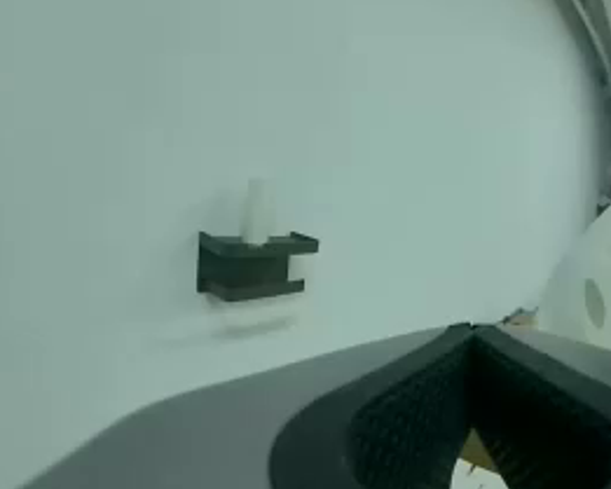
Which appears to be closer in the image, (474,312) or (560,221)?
(474,312)

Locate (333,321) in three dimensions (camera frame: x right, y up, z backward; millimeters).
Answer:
(58, -173, -829)

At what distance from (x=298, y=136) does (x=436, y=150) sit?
1.583ft

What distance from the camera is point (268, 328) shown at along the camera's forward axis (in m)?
0.725

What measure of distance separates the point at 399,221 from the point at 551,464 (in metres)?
0.872

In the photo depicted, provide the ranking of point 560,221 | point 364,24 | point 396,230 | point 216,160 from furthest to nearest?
point 560,221, point 396,230, point 364,24, point 216,160

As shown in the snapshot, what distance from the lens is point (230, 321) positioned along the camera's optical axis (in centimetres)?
67.6

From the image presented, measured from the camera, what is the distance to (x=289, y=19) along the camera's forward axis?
608 mm

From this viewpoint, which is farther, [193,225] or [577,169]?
[577,169]

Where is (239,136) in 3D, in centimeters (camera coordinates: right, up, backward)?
(-11.8, 17.8, -62.3)

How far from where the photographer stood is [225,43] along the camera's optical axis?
0.558 meters

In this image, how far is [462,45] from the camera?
96.0 cm

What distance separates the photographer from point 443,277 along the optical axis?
1.094 m

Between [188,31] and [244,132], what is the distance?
0.187 metres

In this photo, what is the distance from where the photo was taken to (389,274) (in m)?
0.926

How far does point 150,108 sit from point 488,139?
111.9 centimetres

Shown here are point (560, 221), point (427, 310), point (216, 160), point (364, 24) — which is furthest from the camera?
point (560, 221)

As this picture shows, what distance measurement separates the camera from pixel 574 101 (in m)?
1.926

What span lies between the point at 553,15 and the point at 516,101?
967 millimetres

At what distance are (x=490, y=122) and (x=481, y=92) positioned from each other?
0.138 m

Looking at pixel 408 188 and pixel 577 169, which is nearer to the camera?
pixel 408 188

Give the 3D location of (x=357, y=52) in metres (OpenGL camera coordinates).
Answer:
(0.089, 0.422, -0.720)

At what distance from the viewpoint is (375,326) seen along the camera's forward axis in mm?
919
